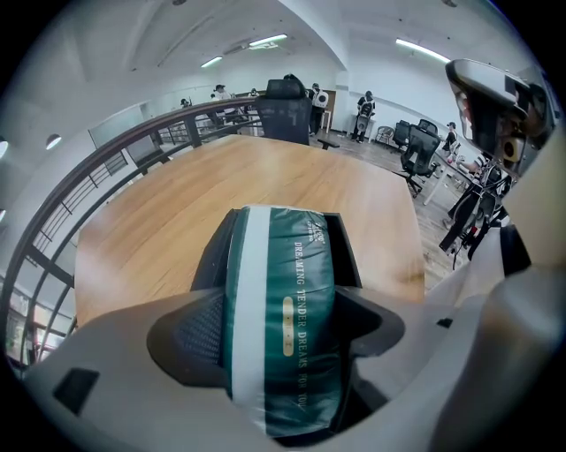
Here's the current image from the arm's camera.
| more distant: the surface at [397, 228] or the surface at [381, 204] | surface at [381, 204] |
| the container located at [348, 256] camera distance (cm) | 11 |
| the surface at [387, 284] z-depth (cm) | 17 |
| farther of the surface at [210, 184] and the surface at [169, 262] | surface at [210, 184] |
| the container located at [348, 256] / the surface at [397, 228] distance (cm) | 24 |
